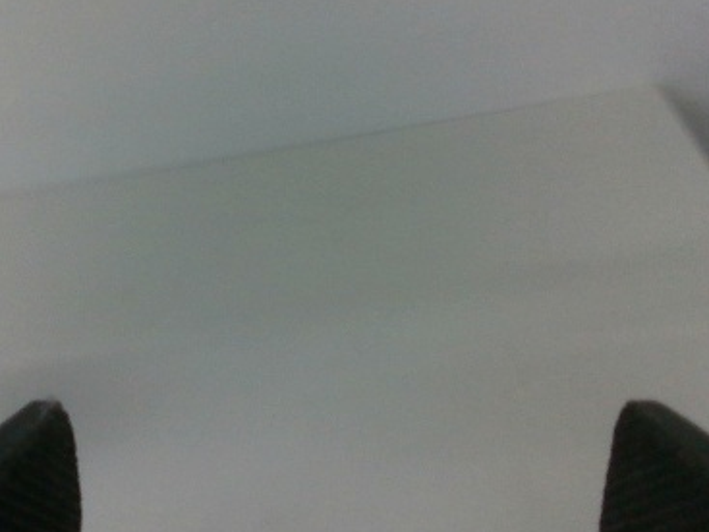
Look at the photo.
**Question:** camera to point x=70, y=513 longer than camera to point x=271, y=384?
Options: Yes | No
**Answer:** No

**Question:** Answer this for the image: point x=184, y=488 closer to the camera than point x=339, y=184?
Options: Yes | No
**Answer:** Yes

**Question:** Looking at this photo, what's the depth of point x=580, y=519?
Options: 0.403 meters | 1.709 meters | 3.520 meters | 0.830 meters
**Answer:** 0.403 meters

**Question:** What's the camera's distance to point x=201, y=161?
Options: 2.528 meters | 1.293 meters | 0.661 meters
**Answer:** 0.661 meters

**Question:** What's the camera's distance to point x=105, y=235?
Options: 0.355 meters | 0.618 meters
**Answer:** 0.618 meters

